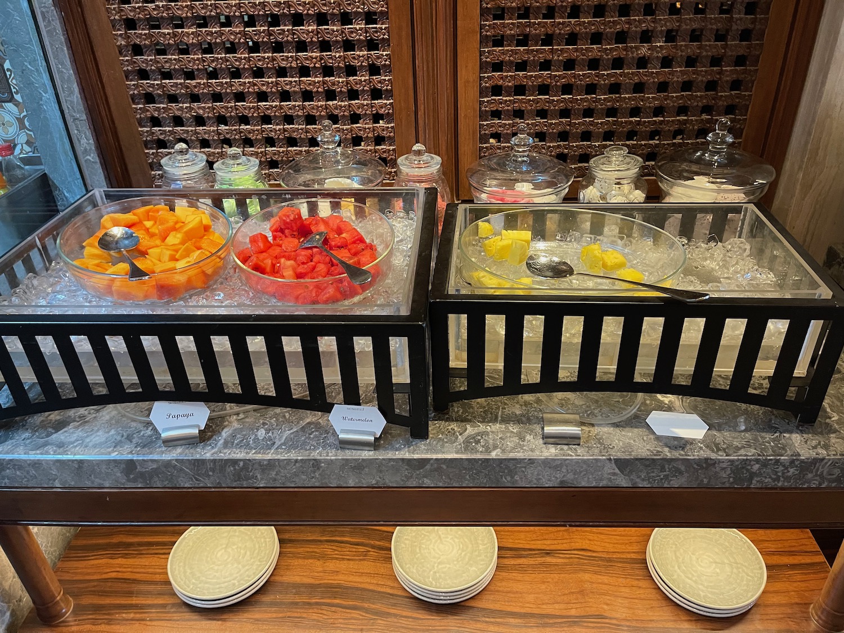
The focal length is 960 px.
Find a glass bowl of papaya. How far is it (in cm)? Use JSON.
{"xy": [158, 251], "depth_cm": 136.0}
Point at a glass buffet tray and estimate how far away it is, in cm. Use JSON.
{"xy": [708, 268], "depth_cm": 137.0}
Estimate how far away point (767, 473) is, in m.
1.317
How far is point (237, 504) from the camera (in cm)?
137.8
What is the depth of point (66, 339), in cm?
128.5
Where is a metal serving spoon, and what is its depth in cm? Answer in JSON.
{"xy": [565, 270], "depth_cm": 133.7}
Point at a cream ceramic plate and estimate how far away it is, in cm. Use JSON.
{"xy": [709, 566], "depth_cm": 157.3}
